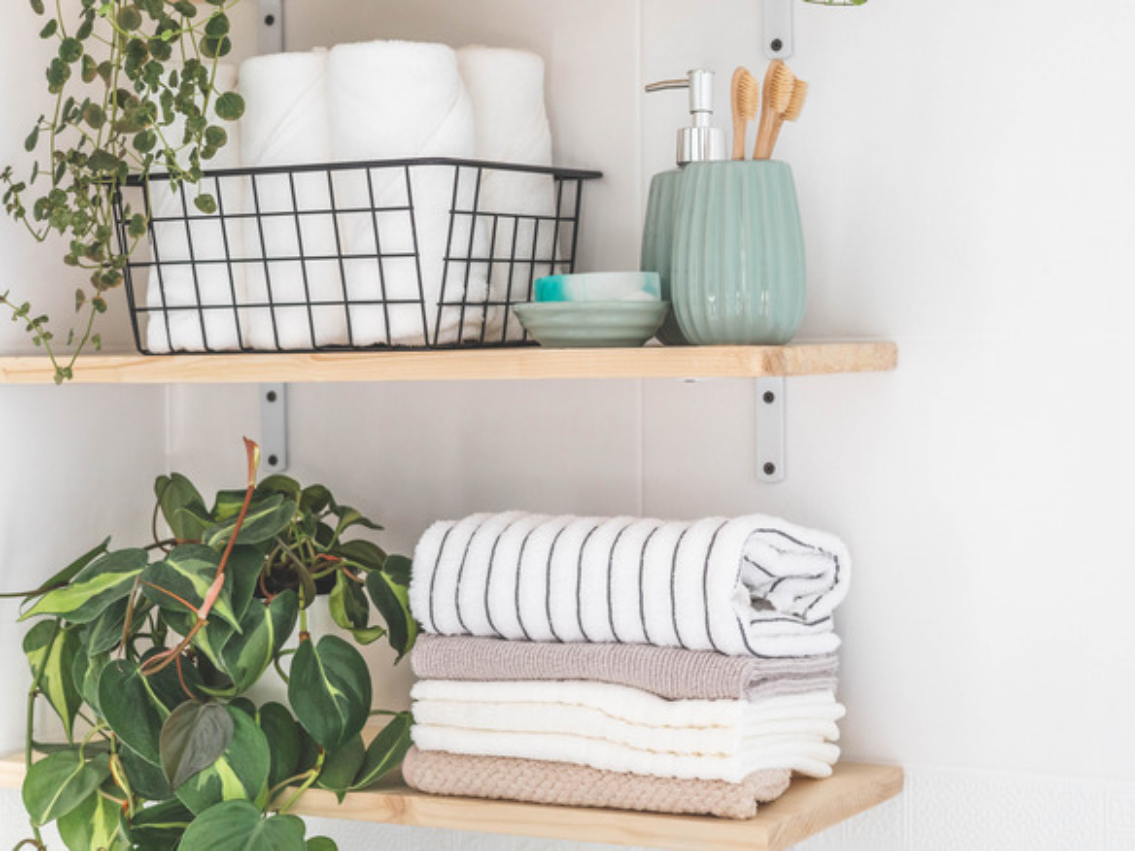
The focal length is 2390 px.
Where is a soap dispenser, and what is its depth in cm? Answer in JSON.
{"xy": [669, 187], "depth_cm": 149.5}
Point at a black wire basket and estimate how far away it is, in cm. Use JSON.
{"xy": [344, 255], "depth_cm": 150.8}
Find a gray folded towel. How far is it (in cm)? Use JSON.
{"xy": [620, 667], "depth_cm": 144.7}
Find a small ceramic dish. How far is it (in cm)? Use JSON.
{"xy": [591, 323], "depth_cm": 143.0}
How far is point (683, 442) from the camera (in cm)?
159.8
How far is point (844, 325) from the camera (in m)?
1.545
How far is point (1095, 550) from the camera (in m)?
1.479
